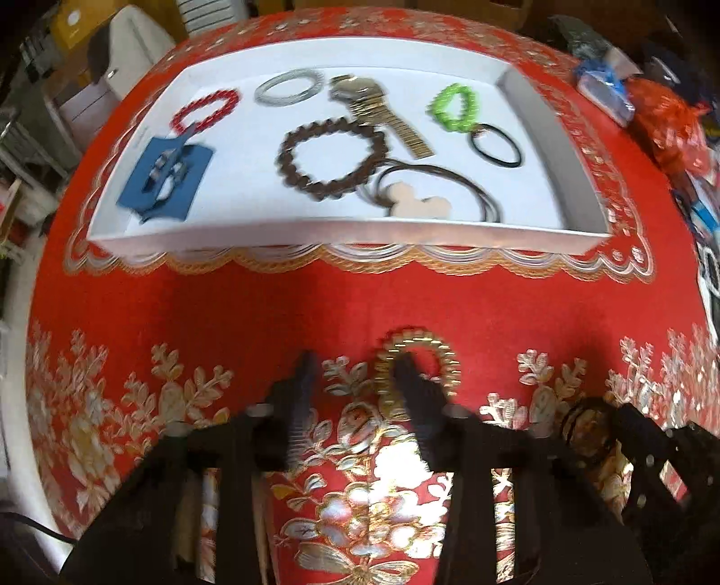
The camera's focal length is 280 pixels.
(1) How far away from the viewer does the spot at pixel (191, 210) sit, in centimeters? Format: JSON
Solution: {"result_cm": 15.1}
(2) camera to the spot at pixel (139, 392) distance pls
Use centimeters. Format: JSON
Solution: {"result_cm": 12.1}
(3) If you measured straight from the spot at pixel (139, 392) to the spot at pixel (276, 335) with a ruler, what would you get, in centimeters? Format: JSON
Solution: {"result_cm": 9.8}
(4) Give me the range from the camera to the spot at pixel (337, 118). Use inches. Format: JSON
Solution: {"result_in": 6.8}
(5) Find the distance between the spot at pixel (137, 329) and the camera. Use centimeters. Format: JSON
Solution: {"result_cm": 13.2}
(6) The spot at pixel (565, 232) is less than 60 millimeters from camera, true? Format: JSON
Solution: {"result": false}
